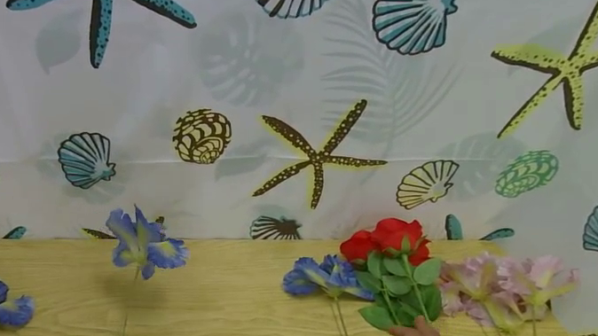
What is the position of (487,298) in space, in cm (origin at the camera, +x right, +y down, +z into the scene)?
(27.2, 21.5, 70.0)

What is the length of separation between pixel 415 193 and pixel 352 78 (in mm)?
262

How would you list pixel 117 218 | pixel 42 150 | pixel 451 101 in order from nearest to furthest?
1. pixel 117 218
2. pixel 42 150
3. pixel 451 101

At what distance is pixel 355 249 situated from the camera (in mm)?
737

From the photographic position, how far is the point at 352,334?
64.0cm

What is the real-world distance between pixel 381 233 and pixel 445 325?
0.567ft

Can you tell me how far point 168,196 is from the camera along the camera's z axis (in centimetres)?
68.3

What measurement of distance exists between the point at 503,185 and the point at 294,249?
346mm

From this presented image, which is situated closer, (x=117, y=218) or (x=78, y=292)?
(x=117, y=218)

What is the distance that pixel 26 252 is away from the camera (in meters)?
0.642

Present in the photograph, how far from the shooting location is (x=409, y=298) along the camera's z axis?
2.208 ft

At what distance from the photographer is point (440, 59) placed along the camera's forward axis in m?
0.618

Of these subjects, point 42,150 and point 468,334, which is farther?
point 468,334

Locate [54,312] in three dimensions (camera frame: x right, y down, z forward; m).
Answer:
(-0.347, 0.227, 0.564)

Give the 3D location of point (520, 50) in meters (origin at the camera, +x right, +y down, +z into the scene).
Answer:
(0.261, -0.153, 0.632)

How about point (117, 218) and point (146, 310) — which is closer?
point (117, 218)

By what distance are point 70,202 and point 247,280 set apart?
0.316 metres

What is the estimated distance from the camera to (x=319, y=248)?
2.602 feet

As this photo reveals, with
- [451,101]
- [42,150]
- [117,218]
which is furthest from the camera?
[451,101]

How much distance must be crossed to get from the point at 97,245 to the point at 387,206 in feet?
1.606

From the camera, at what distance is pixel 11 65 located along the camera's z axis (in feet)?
1.666

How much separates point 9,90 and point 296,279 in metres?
0.502

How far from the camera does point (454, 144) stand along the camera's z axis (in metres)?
0.711
